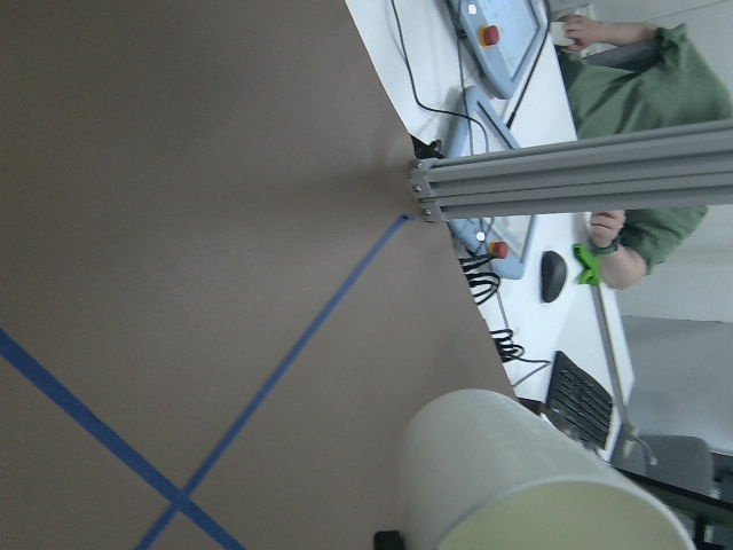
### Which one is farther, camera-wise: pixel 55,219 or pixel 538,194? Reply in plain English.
Between pixel 55,219 and pixel 538,194, the greater distance from the camera belongs to pixel 538,194.

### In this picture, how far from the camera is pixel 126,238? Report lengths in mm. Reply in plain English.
From the lens, pixel 126,238 is about 352mm away.

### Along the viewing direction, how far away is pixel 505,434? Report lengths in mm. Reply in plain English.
Pixel 505,434 has a depth from the camera of 188mm.

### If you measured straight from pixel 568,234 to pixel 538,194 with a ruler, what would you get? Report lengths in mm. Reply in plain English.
The real-world distance between pixel 568,234 and pixel 538,194 is approximately 765mm.

